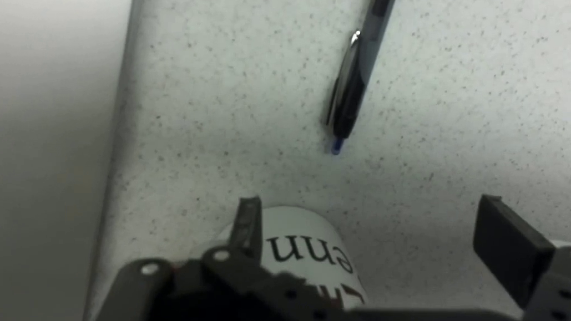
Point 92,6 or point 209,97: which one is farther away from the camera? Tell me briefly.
I'd go with point 209,97.
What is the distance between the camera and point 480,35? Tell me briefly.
19.8 cm from the camera.
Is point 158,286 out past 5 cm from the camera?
yes
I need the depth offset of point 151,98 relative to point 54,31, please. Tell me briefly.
Point 151,98 sits 3.4 cm further back.
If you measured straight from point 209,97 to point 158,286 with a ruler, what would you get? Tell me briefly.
Looks like 10.9 cm.
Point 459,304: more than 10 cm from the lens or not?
yes
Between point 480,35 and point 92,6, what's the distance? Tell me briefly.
approx 17.3 cm
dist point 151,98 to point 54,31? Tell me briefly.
About 4.7 cm, straight-line.
